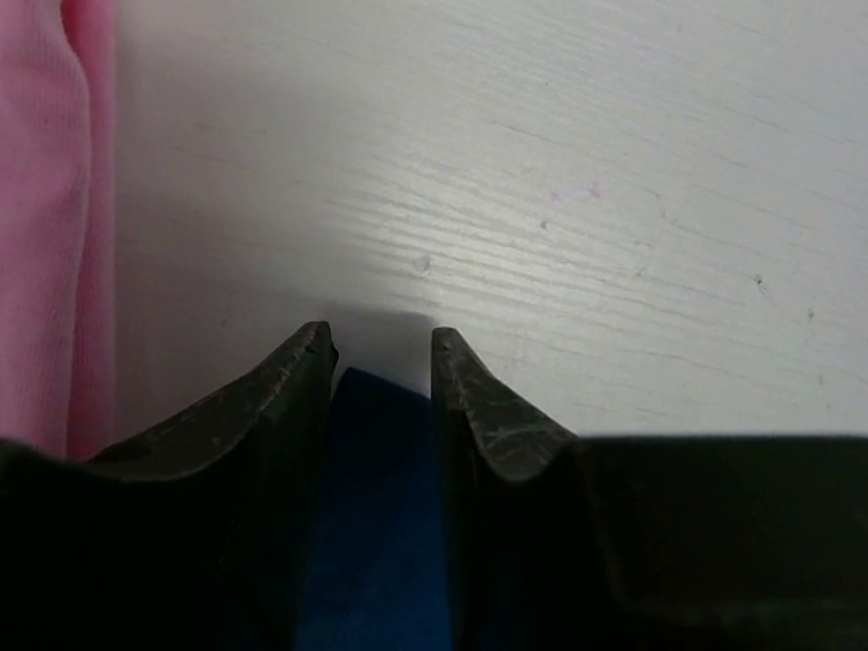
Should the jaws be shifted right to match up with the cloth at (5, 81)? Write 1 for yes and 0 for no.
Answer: 0
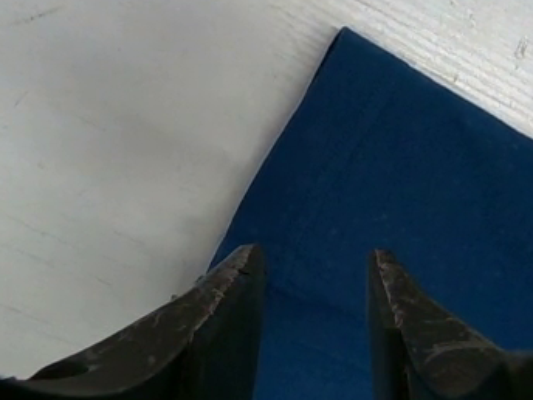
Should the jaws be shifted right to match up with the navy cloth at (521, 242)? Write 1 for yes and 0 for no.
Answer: 1
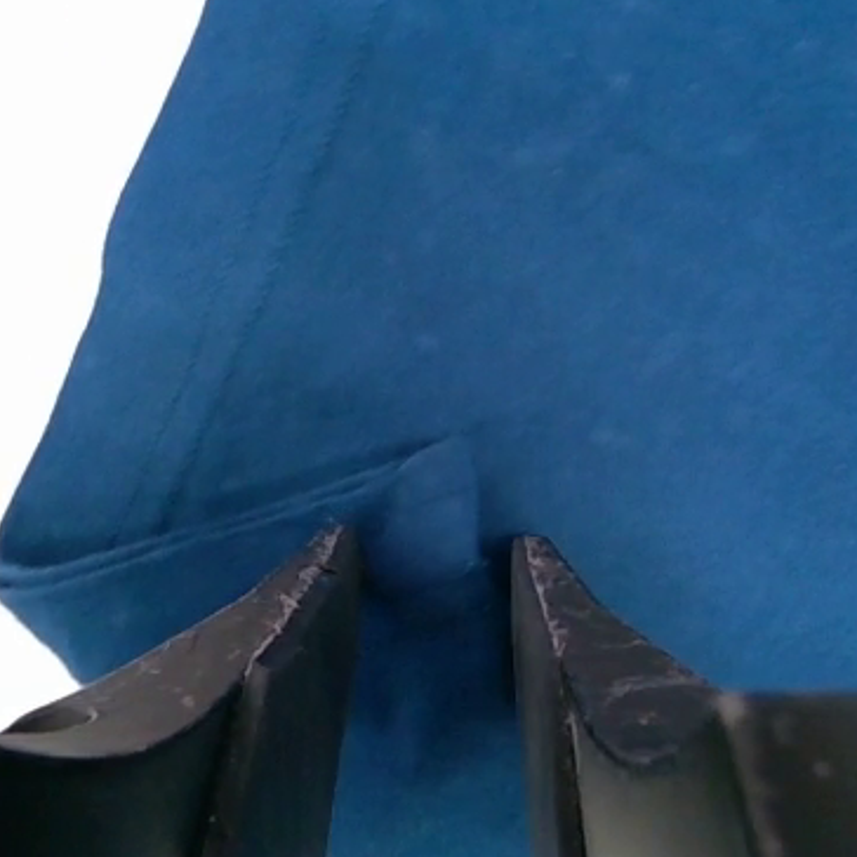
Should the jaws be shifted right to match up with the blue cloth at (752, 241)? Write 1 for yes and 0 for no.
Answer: 1
